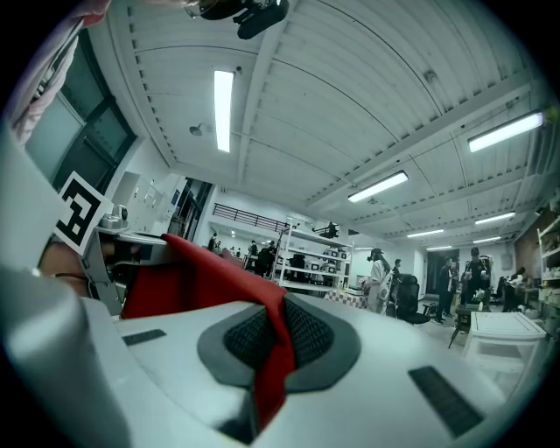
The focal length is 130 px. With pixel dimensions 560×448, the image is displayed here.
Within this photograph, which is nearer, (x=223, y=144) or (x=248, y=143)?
(x=223, y=144)

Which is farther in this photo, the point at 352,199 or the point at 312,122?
the point at 352,199

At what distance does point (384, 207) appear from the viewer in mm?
3133

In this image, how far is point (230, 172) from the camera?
121.70 inches

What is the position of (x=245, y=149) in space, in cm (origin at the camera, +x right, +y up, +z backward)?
(-62.0, 133.0, -203.2)

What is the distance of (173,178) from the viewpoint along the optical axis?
10.135 ft

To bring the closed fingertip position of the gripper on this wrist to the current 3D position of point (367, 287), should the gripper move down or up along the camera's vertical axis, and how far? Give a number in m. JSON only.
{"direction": "down", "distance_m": 0.857}

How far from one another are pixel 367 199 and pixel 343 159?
1545 mm

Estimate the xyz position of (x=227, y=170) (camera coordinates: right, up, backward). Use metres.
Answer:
(-1.356, 1.411, -3.004)

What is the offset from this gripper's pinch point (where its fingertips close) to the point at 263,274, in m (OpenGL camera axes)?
(-0.604, -1.554, -4.236)

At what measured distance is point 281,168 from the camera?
2.653 m

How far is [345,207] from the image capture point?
3.700 m

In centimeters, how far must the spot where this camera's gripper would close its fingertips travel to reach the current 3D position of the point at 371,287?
218.3

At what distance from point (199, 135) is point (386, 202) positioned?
13.785ft

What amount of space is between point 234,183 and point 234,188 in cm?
14.1

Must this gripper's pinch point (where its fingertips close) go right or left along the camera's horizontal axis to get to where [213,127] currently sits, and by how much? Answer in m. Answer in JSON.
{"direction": "left", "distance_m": 1.158}

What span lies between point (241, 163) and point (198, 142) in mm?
1040

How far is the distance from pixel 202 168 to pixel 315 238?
3.480 m

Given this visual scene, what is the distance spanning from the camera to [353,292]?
1.892m

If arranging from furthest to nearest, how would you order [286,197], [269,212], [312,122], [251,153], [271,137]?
[269,212]
[286,197]
[251,153]
[271,137]
[312,122]

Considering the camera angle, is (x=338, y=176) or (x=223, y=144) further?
(x=338, y=176)

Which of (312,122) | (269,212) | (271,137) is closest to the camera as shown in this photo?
(312,122)

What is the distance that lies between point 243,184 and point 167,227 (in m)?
2.742

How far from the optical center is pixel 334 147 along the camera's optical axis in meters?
1.849

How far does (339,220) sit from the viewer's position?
423.5 cm

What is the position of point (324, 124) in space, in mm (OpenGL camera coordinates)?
(586, 1418, -1523)

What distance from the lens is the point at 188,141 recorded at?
2110 mm
